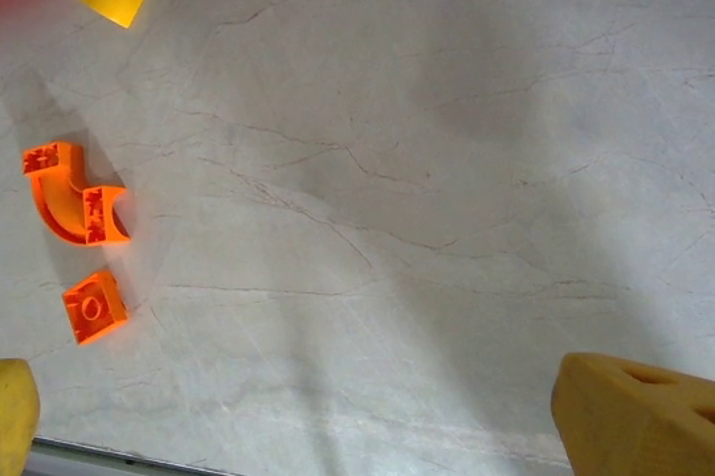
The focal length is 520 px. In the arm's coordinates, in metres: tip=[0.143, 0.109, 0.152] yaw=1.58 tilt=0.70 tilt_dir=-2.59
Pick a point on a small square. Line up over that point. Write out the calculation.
Small square: at (95, 310)
Spot straight below the gripper: (427, 308)
Error right in the picture ≈ -0.181 m
Error up in the picture ≈ -0.005 m
Picture right, in the arm's axes = (cos(yaw), sin(yaw)) = (cos(1.58), sin(1.58)) = (-0.009, 1.000)
Picture up, in the arm's axes = (-sin(yaw), cos(yaw)) = (-1.000, -0.009)
Move = error right × picture right + error up × picture up = -0.181 × (-0.009, 1.000) + (-0.005) × (-1.000, -0.009) = (0.007, -0.181) m
Target = tip + move = (0.143, 0.109) + (0.007, -0.181) = (0.150, -0.072) m
Distance to move = √(0.007² + (-0.181)²) = 0.181 m
Lined up before the move (within 0.02 m)? 0.181 ≥ 0.02, so no
